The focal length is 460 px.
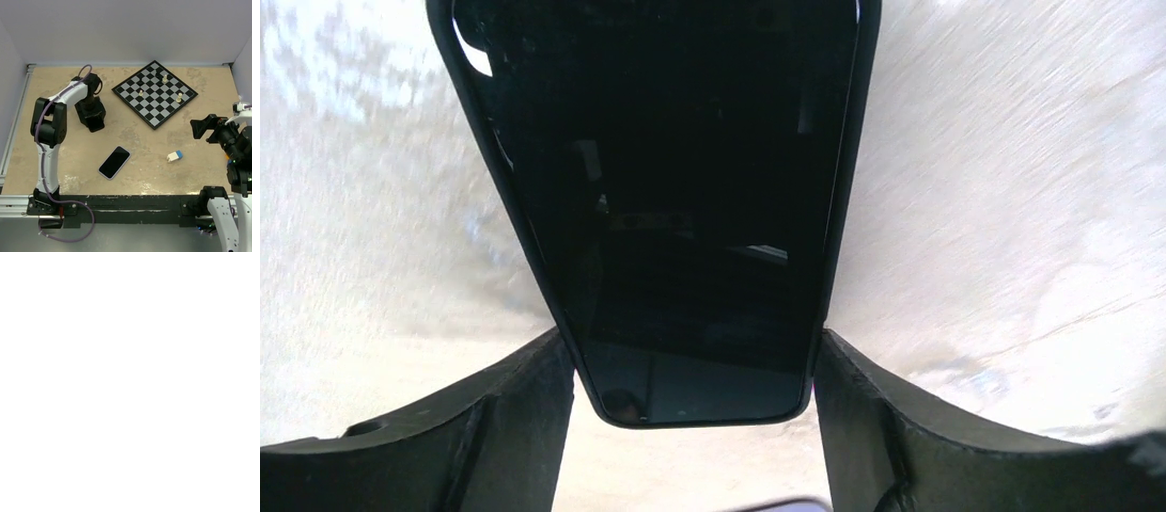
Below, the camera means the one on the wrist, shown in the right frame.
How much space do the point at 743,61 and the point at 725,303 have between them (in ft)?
0.208

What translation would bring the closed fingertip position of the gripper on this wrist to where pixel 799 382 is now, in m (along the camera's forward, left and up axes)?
(0.003, -0.034, -0.016)

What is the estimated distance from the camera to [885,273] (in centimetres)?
13.2

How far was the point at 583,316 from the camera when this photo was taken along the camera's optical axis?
12.7 cm

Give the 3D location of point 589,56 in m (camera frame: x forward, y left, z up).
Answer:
(0.083, 0.024, 0.037)

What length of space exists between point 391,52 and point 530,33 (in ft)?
0.099

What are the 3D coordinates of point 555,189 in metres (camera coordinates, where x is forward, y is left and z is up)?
(0.101, 0.036, 0.016)

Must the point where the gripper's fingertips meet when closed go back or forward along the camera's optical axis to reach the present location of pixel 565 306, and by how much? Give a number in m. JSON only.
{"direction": "back", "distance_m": 0.024}

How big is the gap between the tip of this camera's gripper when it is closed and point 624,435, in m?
0.080

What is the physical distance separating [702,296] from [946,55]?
0.257 ft

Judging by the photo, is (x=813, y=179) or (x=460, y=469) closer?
(x=460, y=469)

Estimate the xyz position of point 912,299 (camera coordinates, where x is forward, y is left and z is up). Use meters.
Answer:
(0.141, -0.059, -0.012)

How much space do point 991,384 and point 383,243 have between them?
0.210 meters

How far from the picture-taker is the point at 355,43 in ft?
0.282

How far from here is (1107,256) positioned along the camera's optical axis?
0.130m

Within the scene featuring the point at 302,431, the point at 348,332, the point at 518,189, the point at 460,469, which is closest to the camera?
the point at 460,469

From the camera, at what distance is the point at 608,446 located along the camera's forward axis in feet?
0.681

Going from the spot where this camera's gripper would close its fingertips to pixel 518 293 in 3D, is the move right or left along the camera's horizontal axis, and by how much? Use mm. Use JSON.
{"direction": "left", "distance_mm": 51}

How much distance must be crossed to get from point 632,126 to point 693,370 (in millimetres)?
81

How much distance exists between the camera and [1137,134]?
103 mm

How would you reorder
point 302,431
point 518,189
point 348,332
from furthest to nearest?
1. point 302,431
2. point 348,332
3. point 518,189

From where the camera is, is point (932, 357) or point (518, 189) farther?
point (932, 357)

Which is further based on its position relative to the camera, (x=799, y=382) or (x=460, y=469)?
(x=799, y=382)

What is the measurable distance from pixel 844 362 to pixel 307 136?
5.12 inches

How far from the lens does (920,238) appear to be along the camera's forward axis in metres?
0.124

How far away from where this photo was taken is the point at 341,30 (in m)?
0.084

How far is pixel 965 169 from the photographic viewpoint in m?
0.108
